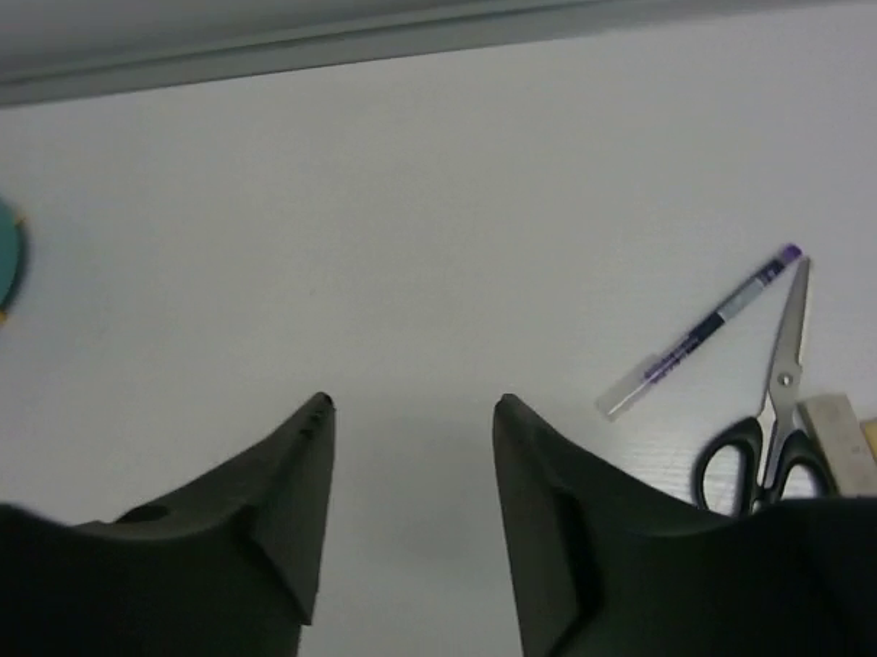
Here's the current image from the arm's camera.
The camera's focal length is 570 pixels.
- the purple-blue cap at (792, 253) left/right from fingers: Right 21cm.
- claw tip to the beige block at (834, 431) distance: 25cm.
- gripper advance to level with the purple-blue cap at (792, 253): 15cm.
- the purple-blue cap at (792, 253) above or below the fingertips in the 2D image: Above.
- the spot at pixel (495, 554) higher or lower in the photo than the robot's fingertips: Lower.
